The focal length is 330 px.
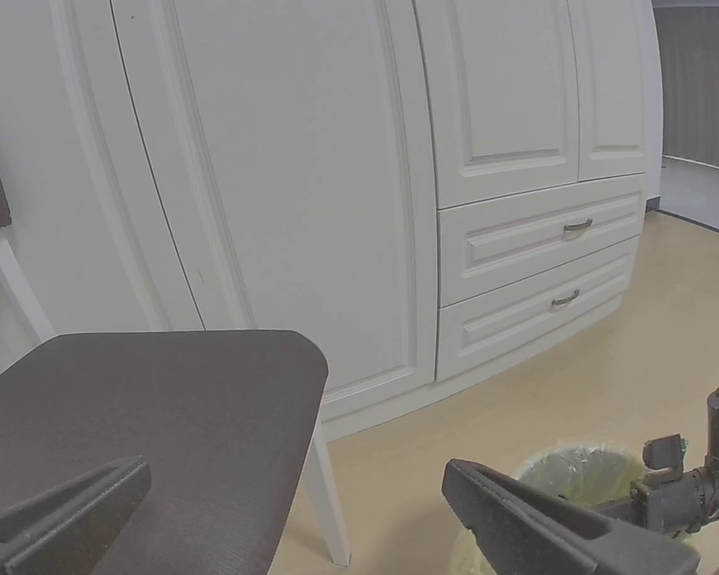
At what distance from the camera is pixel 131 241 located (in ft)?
1.159

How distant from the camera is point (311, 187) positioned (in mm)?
432

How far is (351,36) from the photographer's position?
0.376 meters

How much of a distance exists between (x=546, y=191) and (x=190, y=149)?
637mm

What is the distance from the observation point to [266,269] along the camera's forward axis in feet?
1.472

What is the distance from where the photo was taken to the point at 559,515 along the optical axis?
56mm

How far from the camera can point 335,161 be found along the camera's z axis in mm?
432

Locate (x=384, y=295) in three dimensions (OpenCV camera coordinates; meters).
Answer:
(0.041, 0.014, 0.549)

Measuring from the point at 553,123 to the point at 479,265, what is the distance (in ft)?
1.060

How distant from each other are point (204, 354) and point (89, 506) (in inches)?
7.90

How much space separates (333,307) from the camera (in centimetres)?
51.7

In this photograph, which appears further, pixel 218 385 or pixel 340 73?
pixel 340 73

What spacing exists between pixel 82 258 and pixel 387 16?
20.96 inches

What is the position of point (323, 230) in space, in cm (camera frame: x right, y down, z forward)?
(-5.0, -8.2, 46.2)

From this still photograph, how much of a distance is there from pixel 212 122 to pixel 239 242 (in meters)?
0.160

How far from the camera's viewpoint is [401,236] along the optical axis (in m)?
0.519

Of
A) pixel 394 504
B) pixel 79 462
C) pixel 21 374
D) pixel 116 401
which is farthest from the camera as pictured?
pixel 394 504

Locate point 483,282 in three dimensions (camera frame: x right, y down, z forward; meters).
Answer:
(0.241, -0.012, 0.629)

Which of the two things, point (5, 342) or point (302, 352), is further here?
point (5, 342)

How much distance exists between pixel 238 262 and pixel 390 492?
0.489m

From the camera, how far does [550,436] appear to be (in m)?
0.609

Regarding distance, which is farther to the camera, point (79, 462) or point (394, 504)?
point (394, 504)

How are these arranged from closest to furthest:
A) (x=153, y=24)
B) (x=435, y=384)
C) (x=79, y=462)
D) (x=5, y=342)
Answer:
(x=79, y=462) → (x=153, y=24) → (x=5, y=342) → (x=435, y=384)
